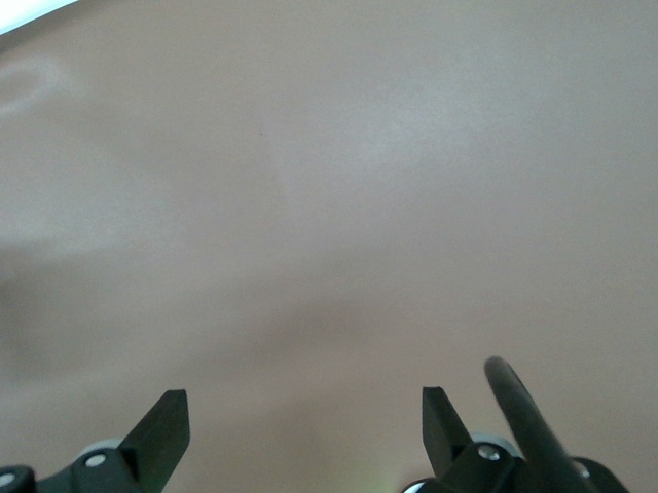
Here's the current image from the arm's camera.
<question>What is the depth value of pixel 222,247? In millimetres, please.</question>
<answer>672mm.</answer>
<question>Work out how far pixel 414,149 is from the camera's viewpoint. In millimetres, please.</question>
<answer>631mm.</answer>
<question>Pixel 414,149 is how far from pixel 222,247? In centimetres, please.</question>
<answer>35.4cm.</answer>
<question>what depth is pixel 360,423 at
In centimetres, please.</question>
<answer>70.6cm.</answer>
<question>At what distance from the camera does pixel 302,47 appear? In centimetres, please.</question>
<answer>61.7cm.</answer>
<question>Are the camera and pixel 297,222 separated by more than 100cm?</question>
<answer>No.</answer>
